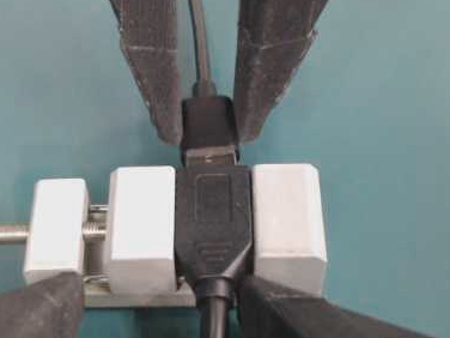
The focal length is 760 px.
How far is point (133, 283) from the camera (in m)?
0.166
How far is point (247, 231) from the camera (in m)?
0.159
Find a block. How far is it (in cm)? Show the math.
Location: (290, 246)
Opposite edges: (254, 230), (324, 228)
Span in pixels = √((324 - 254)² + (230 - 228)²) = 70 px
True span ≈ 1.5 cm
Distance = focal length × true span / span in pixels = 760 × 1.5 / 70 = 16.3 cm
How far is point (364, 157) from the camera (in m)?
0.193
